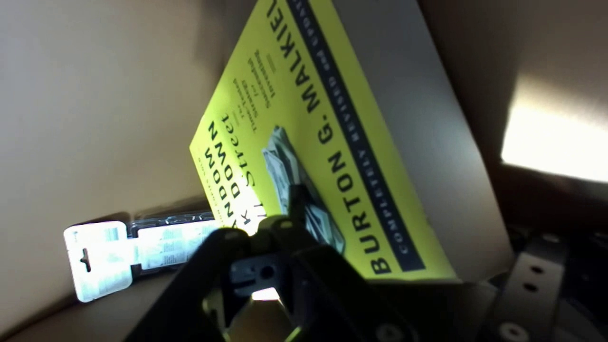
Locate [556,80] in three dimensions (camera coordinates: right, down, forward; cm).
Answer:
(8.6, -3.1, 12.0)

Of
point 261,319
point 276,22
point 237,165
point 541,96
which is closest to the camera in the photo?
point 541,96

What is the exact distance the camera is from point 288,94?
150mm

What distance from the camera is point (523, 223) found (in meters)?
0.139

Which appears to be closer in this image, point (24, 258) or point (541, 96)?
point (541, 96)

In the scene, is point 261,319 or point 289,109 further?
point 261,319

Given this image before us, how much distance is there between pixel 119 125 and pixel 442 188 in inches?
13.00

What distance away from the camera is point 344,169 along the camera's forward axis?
133 millimetres

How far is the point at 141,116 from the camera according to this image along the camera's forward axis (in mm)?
356

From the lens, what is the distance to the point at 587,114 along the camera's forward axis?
0.115 metres

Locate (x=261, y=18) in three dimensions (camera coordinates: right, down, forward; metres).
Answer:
(-0.019, -0.067, 0.152)

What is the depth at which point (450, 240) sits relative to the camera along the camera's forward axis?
11.1 centimetres

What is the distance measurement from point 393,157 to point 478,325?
0.053m

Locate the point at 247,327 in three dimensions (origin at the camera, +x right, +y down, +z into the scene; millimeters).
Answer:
(-66, 174, 388)

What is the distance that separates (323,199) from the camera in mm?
149

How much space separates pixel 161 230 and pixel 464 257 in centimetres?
38.1

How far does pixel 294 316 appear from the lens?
0.357ft

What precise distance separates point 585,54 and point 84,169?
0.393 metres

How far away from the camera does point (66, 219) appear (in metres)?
0.362

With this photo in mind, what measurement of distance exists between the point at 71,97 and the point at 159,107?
7.6 cm

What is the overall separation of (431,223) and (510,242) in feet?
0.125

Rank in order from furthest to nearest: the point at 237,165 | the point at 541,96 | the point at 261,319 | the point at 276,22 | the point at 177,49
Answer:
1. the point at 261,319
2. the point at 177,49
3. the point at 237,165
4. the point at 276,22
5. the point at 541,96

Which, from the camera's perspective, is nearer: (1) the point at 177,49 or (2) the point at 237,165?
(2) the point at 237,165
